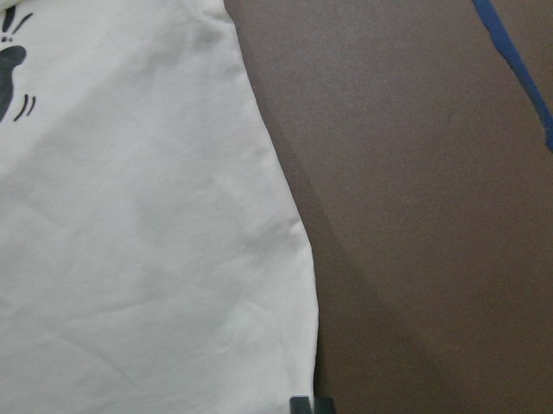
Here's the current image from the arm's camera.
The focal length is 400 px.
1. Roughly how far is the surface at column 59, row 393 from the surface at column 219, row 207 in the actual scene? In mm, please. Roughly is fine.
140 mm
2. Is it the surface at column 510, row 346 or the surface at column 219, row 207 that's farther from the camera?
the surface at column 219, row 207
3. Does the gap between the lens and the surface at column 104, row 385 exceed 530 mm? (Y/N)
N
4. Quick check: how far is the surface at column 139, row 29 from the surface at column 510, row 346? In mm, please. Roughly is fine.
295 mm
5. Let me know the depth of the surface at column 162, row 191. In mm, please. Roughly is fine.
245 mm
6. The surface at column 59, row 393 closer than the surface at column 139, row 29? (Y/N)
Y
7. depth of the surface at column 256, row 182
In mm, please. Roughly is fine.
234 mm
